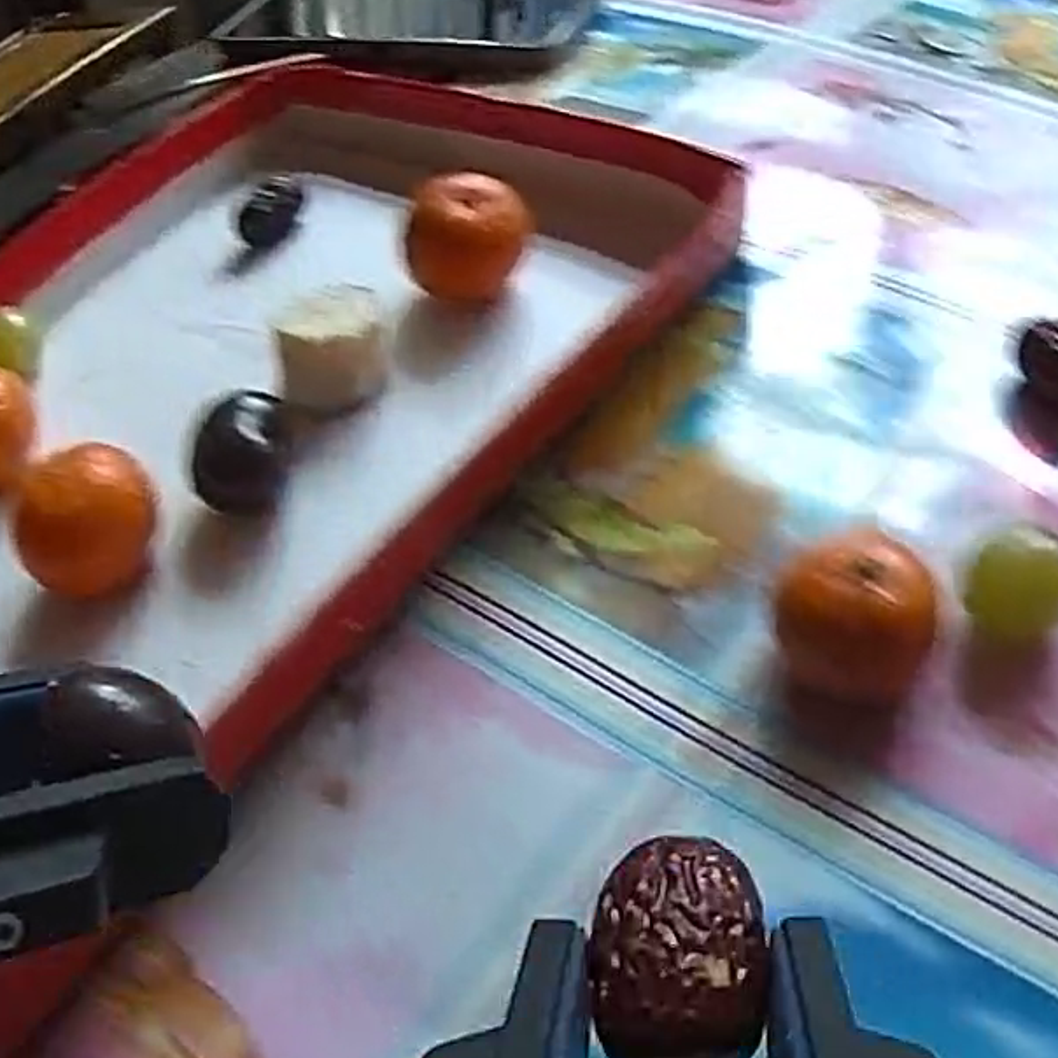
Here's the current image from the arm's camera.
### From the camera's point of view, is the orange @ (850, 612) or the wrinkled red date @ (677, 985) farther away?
orange

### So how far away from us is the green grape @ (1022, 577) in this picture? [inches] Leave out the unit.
8.0

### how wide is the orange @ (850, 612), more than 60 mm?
no

